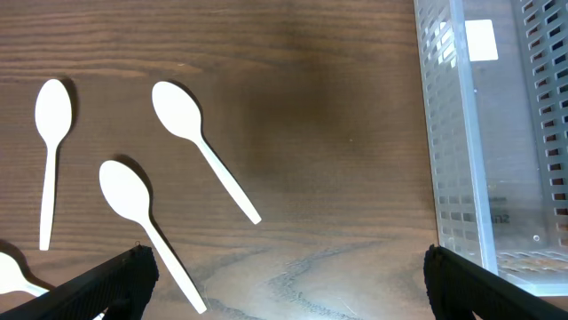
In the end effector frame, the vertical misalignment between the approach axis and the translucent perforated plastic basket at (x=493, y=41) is 5.3 cm up.
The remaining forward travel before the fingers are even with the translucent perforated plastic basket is 25.1 cm.
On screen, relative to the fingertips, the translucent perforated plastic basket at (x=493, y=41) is higher.
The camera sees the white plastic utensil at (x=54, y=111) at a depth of 29.5 cm.
